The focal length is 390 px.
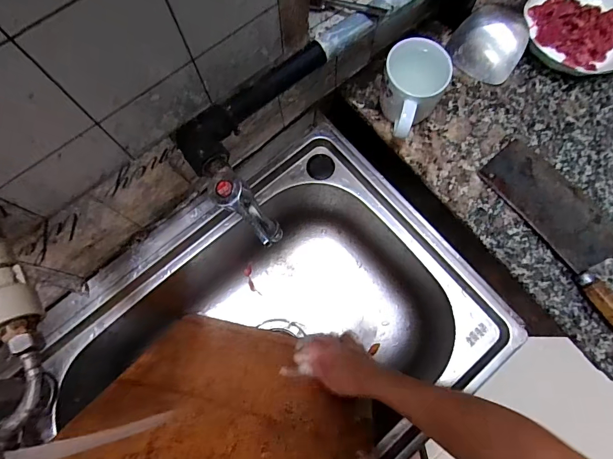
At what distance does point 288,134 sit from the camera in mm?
533

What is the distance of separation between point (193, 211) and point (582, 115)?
534mm

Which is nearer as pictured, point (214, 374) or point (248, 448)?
point (248, 448)

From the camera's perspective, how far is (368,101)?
1.739ft

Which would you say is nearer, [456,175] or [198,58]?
[198,58]

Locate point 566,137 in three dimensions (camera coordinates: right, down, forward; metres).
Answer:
(0.346, -0.123, 0.511)

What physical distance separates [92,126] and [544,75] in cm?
56.1

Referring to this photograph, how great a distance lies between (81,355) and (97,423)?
14.3 cm

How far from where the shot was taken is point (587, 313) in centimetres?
45.1

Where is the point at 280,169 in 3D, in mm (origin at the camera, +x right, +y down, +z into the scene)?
(-34, -80, 522)

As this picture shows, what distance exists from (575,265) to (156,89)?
48.5 centimetres

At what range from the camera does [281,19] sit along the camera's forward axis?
361 millimetres

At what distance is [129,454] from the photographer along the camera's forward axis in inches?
13.99

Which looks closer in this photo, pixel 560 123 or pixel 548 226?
pixel 548 226

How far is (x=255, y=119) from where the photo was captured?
465 mm

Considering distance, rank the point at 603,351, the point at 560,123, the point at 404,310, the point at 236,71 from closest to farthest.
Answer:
the point at 236,71, the point at 603,351, the point at 560,123, the point at 404,310

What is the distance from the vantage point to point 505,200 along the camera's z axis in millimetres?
488

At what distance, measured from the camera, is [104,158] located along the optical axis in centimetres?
35.1

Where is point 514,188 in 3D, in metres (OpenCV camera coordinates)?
(0.264, -0.052, 0.489)

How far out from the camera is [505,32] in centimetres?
52.0

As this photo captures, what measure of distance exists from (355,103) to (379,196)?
132 millimetres

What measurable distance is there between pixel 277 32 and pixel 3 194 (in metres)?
0.265

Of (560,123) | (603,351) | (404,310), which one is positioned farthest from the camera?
(404,310)
